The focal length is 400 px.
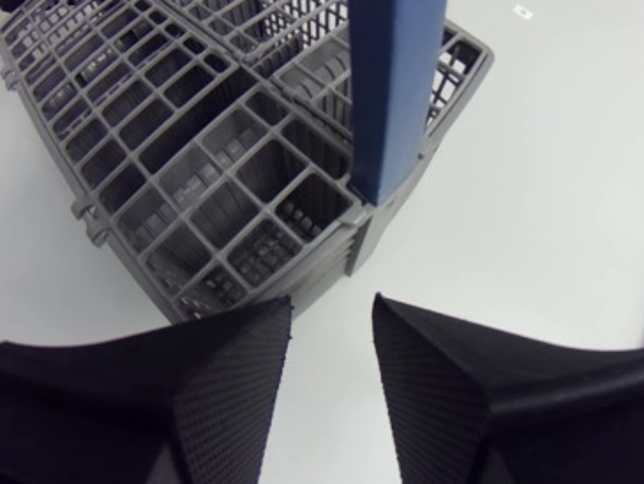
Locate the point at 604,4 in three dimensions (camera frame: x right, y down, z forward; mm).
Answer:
(321, -259, 310)

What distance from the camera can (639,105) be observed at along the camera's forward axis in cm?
26.9

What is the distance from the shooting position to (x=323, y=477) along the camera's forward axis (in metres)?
0.201

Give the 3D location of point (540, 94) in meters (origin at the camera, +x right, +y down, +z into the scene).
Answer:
(0.175, -0.114, 0.271)

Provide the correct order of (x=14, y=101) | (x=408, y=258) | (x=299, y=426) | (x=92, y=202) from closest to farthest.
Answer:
(x=92, y=202)
(x=299, y=426)
(x=408, y=258)
(x=14, y=101)

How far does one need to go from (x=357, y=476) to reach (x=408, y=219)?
0.517 feet

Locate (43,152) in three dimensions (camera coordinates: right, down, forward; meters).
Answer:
(-0.230, -0.066, 0.266)

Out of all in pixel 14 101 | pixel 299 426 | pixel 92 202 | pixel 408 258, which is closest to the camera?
pixel 92 202

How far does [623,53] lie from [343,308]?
1.219ft

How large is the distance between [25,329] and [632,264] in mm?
439

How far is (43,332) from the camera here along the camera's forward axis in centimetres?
22.6

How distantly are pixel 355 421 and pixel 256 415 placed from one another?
0.144 metres

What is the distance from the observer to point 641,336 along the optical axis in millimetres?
214

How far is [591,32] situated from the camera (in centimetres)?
29.4

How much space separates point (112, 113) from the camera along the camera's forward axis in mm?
128

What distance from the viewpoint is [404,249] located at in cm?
23.8

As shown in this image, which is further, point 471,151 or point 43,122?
point 471,151

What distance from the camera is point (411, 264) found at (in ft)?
0.775

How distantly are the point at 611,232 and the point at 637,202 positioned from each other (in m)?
0.044

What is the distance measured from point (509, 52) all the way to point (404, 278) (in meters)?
0.215

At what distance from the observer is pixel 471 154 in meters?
0.256

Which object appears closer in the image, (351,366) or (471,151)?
(351,366)

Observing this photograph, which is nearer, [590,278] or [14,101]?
[590,278]
